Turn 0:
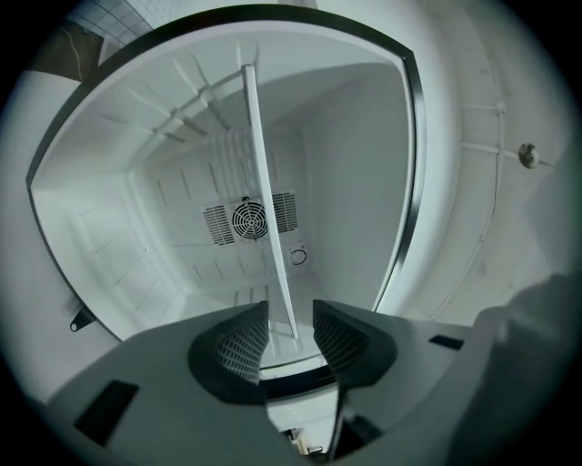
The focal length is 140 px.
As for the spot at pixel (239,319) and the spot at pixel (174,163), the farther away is the spot at pixel (174,163).
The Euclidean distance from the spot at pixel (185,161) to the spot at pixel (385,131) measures 31.6 cm.
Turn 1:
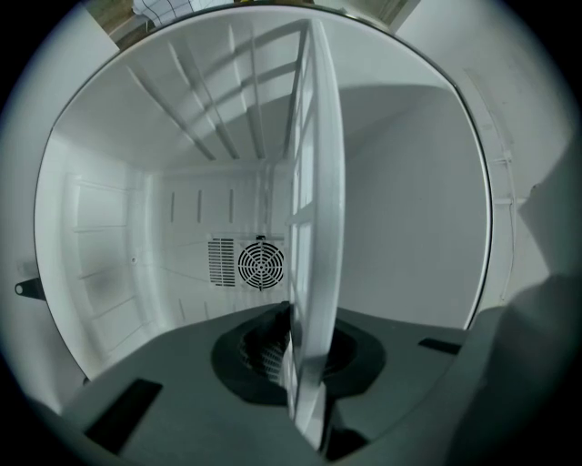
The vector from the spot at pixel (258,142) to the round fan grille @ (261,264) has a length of 18.5 cm.
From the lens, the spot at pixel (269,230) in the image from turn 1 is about 23.1 cm away.
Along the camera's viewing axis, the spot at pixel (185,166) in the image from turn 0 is 21.5 cm out.
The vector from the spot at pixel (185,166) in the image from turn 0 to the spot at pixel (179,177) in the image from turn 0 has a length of 2.7 cm.
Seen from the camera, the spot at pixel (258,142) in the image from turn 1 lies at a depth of 16.4 cm.
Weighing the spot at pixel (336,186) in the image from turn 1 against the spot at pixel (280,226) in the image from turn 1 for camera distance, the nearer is the spot at pixel (336,186) in the image from turn 1.
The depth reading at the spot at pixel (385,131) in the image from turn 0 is 9.1 cm.
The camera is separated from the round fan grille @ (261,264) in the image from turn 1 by 22.4 cm.
